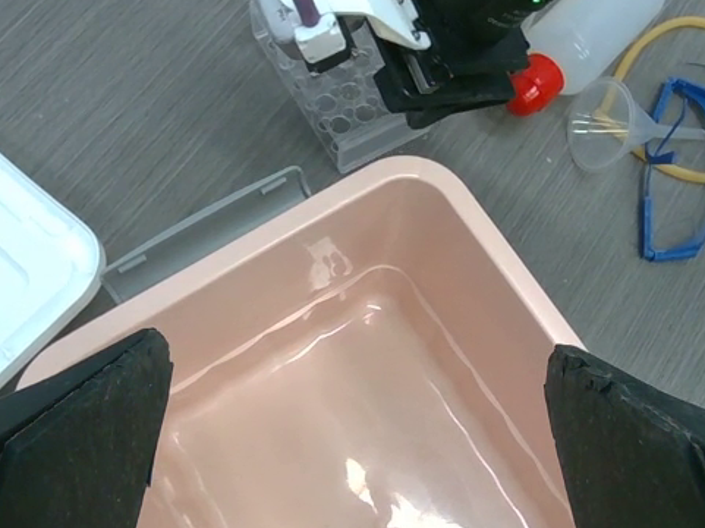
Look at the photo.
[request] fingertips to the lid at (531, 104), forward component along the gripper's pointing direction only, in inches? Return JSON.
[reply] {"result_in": 11.2}
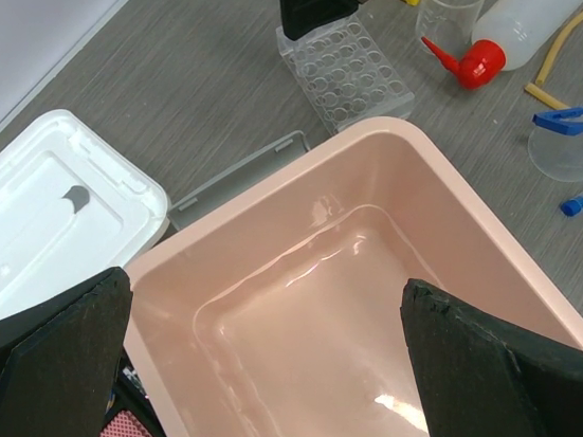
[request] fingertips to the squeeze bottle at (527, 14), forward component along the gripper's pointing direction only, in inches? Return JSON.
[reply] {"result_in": 12.6}
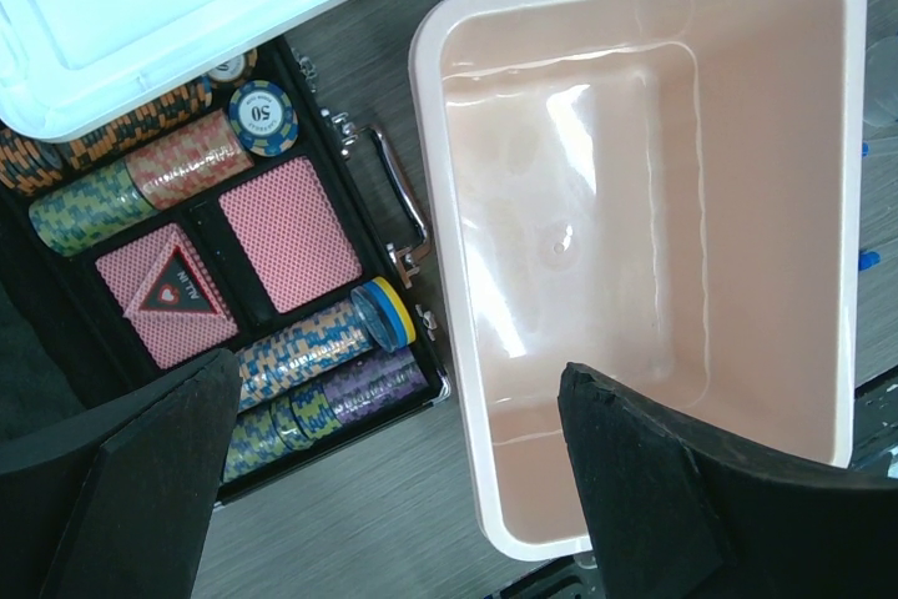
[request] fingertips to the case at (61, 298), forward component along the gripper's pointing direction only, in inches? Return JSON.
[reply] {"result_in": 5.6}
